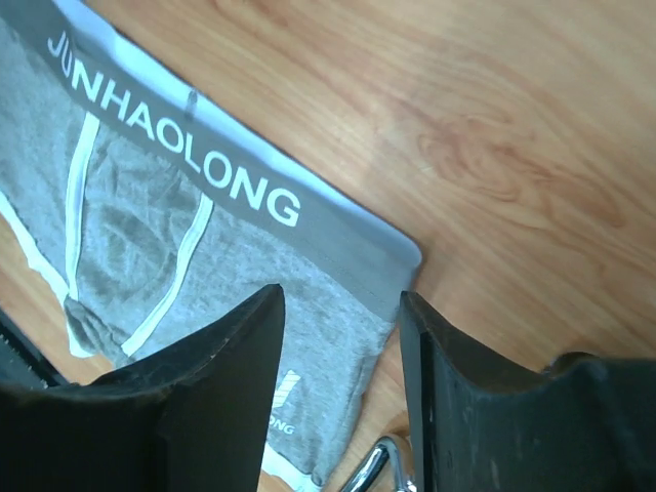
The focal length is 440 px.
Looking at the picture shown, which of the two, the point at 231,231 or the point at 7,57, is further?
the point at 7,57

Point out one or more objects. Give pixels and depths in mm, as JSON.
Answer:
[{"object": "waistband", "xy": [235, 174], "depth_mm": 228}]

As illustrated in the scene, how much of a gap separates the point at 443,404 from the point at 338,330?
15.0 cm

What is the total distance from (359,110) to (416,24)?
0.041 m

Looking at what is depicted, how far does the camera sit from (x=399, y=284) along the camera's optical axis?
196mm

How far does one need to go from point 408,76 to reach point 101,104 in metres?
0.189

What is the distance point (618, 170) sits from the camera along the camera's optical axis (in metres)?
0.146

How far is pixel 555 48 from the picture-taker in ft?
0.476

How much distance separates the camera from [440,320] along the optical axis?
0.110 metres

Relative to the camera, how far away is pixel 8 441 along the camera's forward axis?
40 mm

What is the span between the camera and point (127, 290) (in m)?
0.306

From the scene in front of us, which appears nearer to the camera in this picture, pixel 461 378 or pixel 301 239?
pixel 461 378

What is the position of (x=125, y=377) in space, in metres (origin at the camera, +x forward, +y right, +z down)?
(0.075, -0.033, 0.022)

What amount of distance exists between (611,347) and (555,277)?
3.5 cm

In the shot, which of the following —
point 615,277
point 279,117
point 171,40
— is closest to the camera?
point 615,277

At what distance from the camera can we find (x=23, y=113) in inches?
12.43

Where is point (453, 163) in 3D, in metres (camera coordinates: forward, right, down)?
(0.175, 0.051, -0.033)

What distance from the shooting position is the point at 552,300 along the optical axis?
0.559ft
